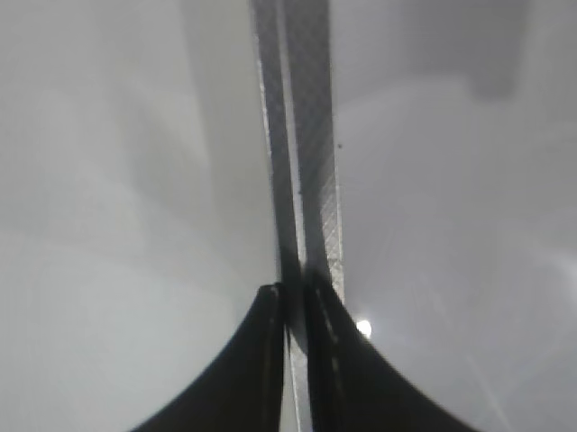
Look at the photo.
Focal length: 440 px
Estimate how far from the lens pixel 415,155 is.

approximately 5 inches

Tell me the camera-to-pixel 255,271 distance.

approximately 5 inches

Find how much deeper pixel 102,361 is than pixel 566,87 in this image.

approximately 1 inch

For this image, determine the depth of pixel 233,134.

approximately 5 inches

